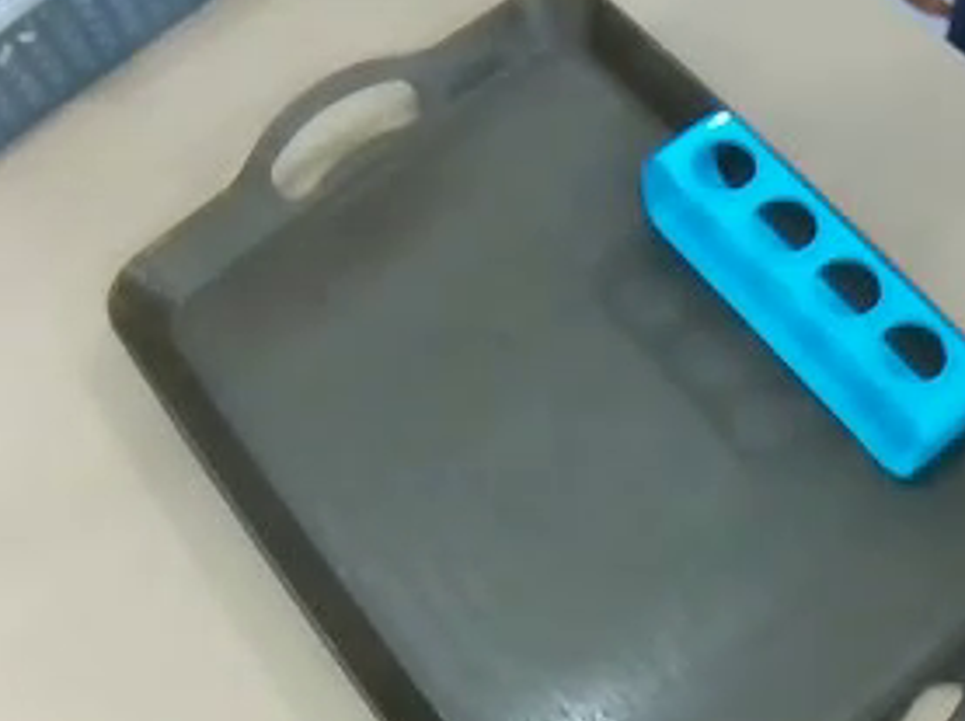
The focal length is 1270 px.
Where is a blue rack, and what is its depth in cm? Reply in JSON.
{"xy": [858, 332], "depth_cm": 48.8}
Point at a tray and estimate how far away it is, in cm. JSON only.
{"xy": [632, 600], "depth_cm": 51.3}
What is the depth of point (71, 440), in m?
0.568
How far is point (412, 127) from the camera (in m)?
0.615
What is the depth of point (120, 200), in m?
0.618
